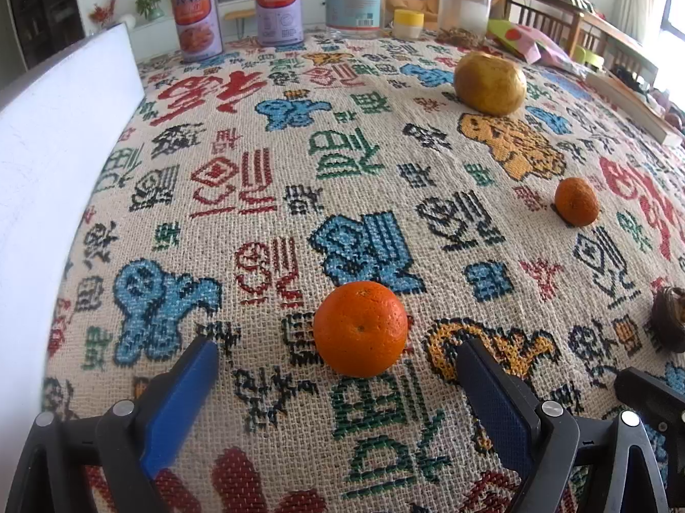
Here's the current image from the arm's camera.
Operator: After img = np.fliplr(img), which side of the big yellow-green round fruit located at 487,83 is the tangerine located at 360,322 on, right or left?
Robot: Right
Operator: If the big yellow-green round fruit located at 487,83 and the tangerine located at 360,322 exchange spots in this image, where does the tangerine located at 360,322 sit relative to the big yellow-green round fruit located at 487,83, left or right?
Robot: Right
